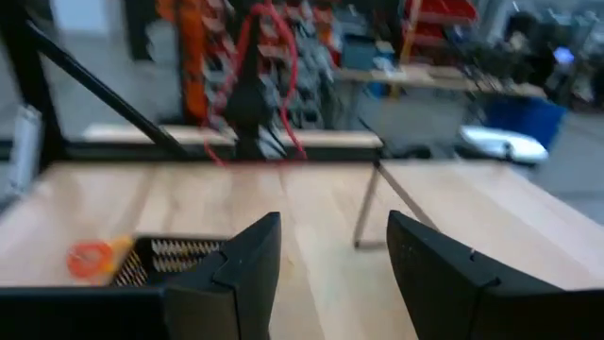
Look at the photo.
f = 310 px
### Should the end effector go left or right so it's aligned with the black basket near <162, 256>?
left

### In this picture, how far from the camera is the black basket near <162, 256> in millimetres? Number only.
373

